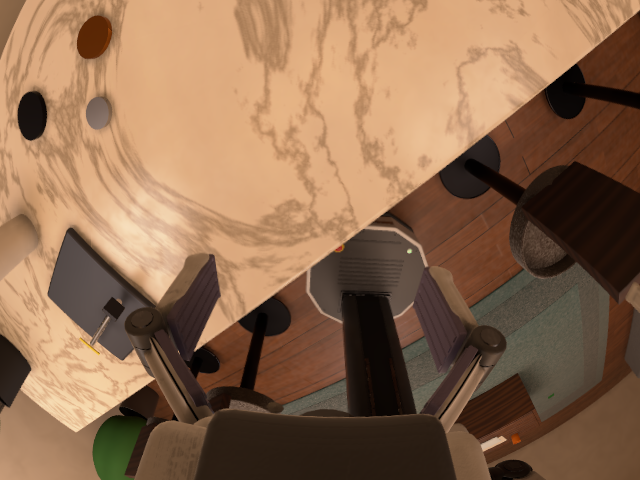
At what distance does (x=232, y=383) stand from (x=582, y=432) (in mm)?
5844

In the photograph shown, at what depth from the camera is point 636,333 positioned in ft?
6.032

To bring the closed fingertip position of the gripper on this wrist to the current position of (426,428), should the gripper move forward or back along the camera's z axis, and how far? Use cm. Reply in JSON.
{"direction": "back", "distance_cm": 10.5}

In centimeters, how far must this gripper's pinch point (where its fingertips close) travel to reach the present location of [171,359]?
7.6

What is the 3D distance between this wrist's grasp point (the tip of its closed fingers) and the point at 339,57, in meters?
0.249

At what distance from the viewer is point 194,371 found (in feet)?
5.858

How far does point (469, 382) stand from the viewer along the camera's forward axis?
0.079m

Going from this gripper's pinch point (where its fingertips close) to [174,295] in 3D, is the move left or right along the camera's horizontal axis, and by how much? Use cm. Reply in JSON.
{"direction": "left", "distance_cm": 5.4}

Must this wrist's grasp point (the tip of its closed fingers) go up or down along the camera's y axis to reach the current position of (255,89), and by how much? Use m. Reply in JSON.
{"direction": "up", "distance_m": 0.182}

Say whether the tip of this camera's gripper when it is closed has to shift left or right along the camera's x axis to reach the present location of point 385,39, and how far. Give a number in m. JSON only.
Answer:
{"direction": "right", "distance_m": 0.070}

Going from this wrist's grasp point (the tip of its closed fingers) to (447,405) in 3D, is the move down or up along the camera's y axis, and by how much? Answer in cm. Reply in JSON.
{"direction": "down", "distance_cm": 2.6}

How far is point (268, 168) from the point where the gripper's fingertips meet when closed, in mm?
224

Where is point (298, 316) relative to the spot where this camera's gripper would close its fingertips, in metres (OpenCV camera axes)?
(-0.129, 0.442, 1.583)

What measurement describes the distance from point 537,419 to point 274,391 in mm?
2509

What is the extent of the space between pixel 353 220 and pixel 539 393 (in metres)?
3.680

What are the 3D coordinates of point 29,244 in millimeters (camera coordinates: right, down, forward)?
(-539, 8, 350)

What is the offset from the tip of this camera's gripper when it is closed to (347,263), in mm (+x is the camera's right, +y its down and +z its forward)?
(117, 80, 1091)

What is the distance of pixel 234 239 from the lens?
371mm

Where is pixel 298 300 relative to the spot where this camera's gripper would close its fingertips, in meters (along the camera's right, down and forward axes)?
(-0.123, 0.329, 1.521)

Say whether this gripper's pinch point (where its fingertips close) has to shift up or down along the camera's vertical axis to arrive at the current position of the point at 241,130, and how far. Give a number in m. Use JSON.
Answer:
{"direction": "up", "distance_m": 0.142}
